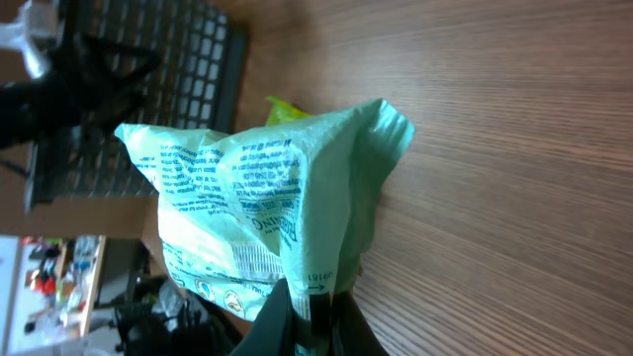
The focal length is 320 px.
Compare the depth of the surface at <617, 116> and the surface at <146, 25>. Which is farther?

Between the surface at <617, 116> and the surface at <146, 25>, the more distant from the lens is the surface at <146, 25>.

Compare the depth of the surface at <543, 260> and the surface at <67, 307>. Which is farther?

Between the surface at <543, 260> and the surface at <67, 307>, the more distant from the lens is the surface at <67, 307>.

Compare the depth of the surface at <37, 97> and the surface at <529, 31>. Which is farther?

Between the surface at <37, 97> and the surface at <529, 31>, the more distant from the lens is the surface at <37, 97>.

Distance of the surface at <278, 305> from the lens?

From the lens, the surface at <278, 305> is about 75 mm away.

Give the 3D distance separating the surface at <543, 260> and the surface at <529, 31>.

Between the surface at <543, 260> and the surface at <529, 31>, the distance is 184 mm.

Based on this photo, what's the distance between the surface at <146, 25> and the surface at <278, 305>?

The vector from the surface at <146, 25> to the surface at <278, 305> has a length of 537 mm.

